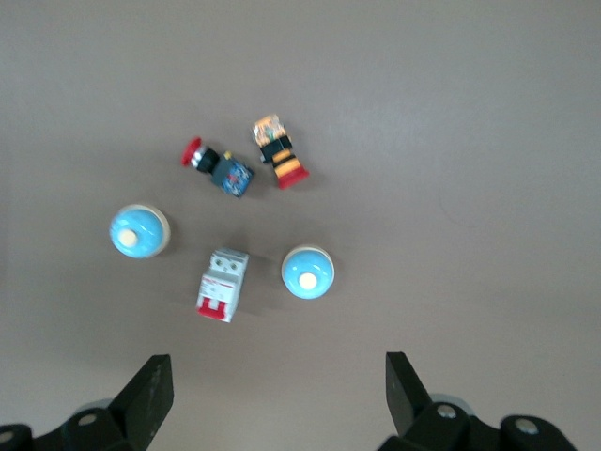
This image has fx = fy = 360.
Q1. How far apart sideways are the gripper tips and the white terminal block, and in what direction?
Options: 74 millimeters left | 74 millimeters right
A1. 74 millimeters left

